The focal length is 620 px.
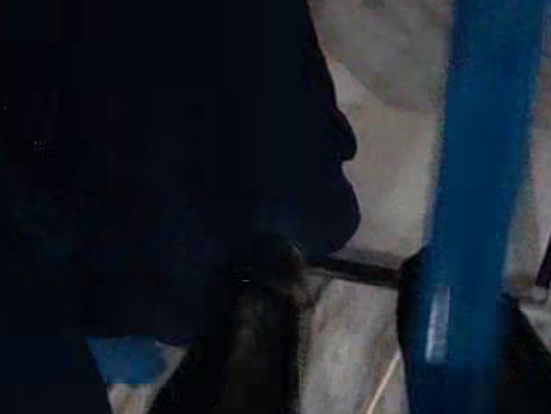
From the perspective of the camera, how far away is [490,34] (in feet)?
0.192

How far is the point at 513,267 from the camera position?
29.66 inches

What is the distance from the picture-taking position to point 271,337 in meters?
0.076

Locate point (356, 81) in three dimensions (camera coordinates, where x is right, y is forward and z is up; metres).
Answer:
(0.125, 0.959, 0.190)

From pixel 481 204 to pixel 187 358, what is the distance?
3.8 centimetres

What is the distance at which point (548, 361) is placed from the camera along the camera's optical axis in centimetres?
7.1

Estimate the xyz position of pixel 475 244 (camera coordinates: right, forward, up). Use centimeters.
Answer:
(1.9, 5.9, -0.4)

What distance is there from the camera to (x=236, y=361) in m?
0.070

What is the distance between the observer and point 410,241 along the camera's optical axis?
2.624ft

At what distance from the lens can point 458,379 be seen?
0.059m

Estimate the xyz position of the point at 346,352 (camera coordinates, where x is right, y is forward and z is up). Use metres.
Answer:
(0.086, 0.741, -0.177)

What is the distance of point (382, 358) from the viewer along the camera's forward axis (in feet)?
2.392

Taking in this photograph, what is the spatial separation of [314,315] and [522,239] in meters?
0.281

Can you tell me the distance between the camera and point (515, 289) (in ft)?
2.417
